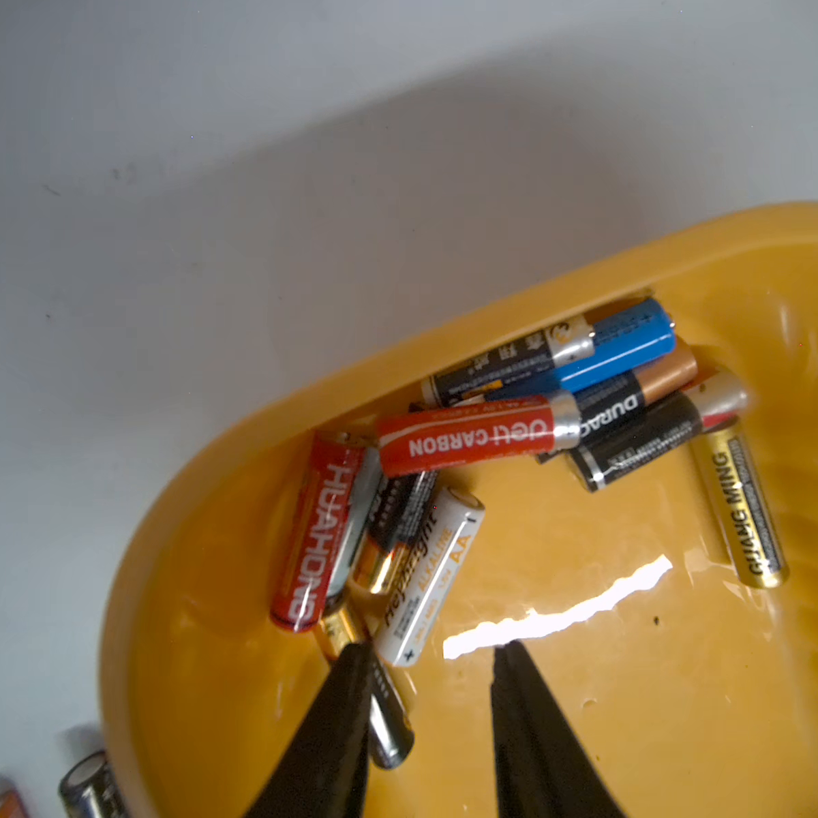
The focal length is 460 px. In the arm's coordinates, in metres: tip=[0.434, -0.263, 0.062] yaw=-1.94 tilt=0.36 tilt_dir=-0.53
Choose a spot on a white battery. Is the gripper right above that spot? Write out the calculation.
White battery: at (449, 529)
Spot straight below the gripper: (430, 587)
Offset right in the image ≈ 0.006 m
Offset up in the image ≈ 0.016 m
Image right, in the arm's axes = (cos(yaw), sin(yaw)) = (cos(-1.94), sin(-1.94)) = (-0.361, -0.933)
Image up, in the arm's axes = (-sin(yaw), cos(yaw)) = (0.933, -0.361)
Move = offset right · image right + offset up · image up = 0.006 · (-0.361, -0.933) + 0.016 · (0.933, -0.361) = (0.013, -0.011) m
Target = tip + move = (0.434, -0.263) + (0.013, -0.011) = (0.447, -0.274) m
Distance to move = √(0.013² + (-0.011)²) = 0.017 m
Lined up (within 0.02 m)? 0.017 < 0.02, so yes
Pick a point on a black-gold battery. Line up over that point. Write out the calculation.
Black-gold battery: at (726, 467)
Spot straight below the gripper: (430, 587)
Offset right in the image ≈ 0.082 m
Offset up in the image ≈ 0.030 m
Image right, in the arm's axes = (cos(yaw), sin(yaw)) = (cos(-1.94), sin(-1.94)) = (-0.361, -0.933)
Image up, in the arm's axes = (-sin(yaw), cos(yaw)) = (0.933, -0.361)
Move = offset right · image right + offset up · image up = 0.082 · (-0.361, -0.933) + 0.030 · (0.933, -0.361) = (-0.002, -0.087) m
Target = tip + move = (0.434, -0.263) + (-0.002, -0.087) = (0.432, -0.350) m
Distance to move = √((-0.002)² + (-0.087)²) = 0.087 m
Lined up before moving (within 0.02 m)? 0.087 ≥ 0.02, so no
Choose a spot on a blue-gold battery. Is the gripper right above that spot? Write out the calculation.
Blue-gold battery: at (635, 333)
Spot straight below the gripper: (430, 587)
Offset right in the image ≈ 0.049 m
Offset up in the image ≈ 0.063 m
Image right, in the arm's axes = (cos(yaw), sin(yaw)) = (cos(-1.94), sin(-1.94)) = (-0.361, -0.933)
Image up, in the arm's axes = (-sin(yaw), cos(yaw)) = (0.933, -0.361)
Move = offset right · image right + offset up · image up = 0.049 · (-0.361, -0.933) + 0.063 · (0.933, -0.361) = (0.041, -0.068) m
Target = tip + move = (0.434, -0.263) + (0.041, -0.068) = (0.475, -0.331) m
Distance to move = √(0.041² + (-0.068)²) = 0.079 m
Lined up (within 0.02 m)? 0.079 ≥ 0.02, so no
